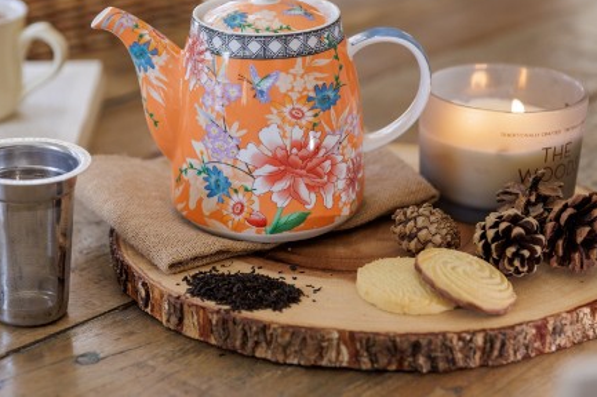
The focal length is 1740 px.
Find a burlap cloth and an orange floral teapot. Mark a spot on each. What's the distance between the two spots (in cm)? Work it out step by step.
Burlap cloth: pixel (195, 246), depth: about 107.2 cm
Orange floral teapot: pixel (261, 112), depth: about 105.7 cm
Offset in the image plane: about 9.2 cm
Depth offset = 107.2 - 105.7 = 1.5 cm
Straight-line distance = sqrt(offset in the image plane^2 + depth offset^2) = sqrt(9.2^2 + 1.5^2) = 9.3 cm
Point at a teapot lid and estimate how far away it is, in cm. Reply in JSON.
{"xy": [265, 10], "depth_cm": 107.9}
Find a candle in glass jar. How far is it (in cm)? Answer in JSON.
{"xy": [499, 130], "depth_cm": 111.3}
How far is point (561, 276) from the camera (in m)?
1.063
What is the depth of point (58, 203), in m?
1.012
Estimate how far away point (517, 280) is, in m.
1.057
